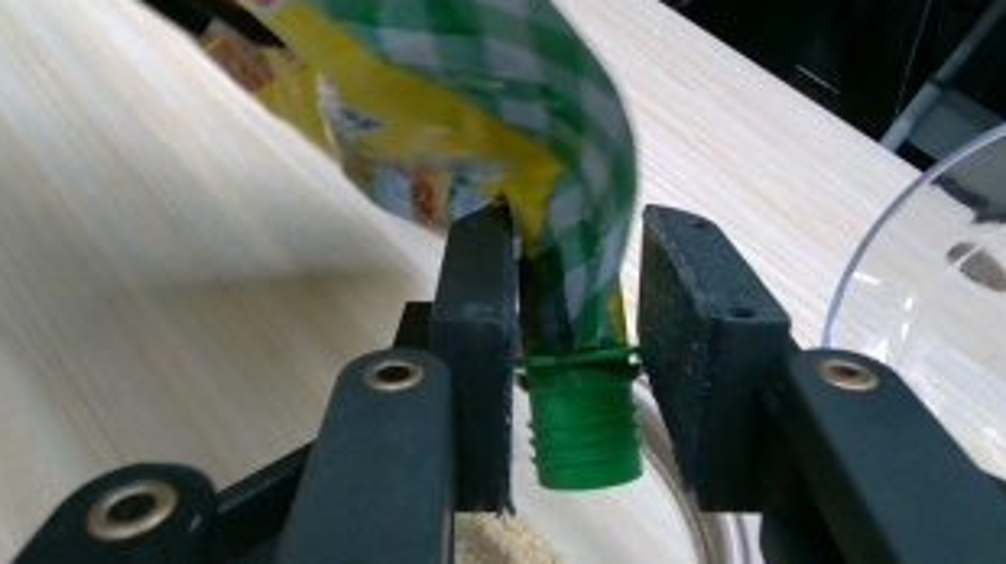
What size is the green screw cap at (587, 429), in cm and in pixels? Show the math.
Physical size: about 1.9 cm
Edges: (578, 355), (594, 487)
Size in pixels = sqrt((594 - 578)^2 + (487 - 355)^2) = 133 px
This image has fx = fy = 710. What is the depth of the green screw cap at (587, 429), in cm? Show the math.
Depth = focal length * physical size / size in pixels = 710 * 1.9 / 133 = 10.1 cm
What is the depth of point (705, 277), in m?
0.085
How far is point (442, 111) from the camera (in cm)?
10.9
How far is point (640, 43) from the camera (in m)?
0.524
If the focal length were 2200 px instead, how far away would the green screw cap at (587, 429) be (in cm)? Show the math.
Depth = focal length * physical size / size in pixels = 2200 * 1.9 / 133 = 31.4 cm
